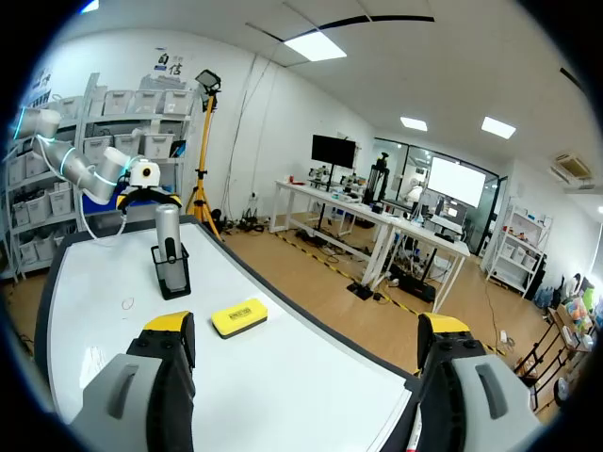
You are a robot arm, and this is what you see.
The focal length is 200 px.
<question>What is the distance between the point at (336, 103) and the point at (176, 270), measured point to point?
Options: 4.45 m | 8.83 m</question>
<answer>4.45 m</answer>
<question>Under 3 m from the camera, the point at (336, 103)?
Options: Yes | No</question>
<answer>No</answer>
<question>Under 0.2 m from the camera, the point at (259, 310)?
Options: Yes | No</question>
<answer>No</answer>
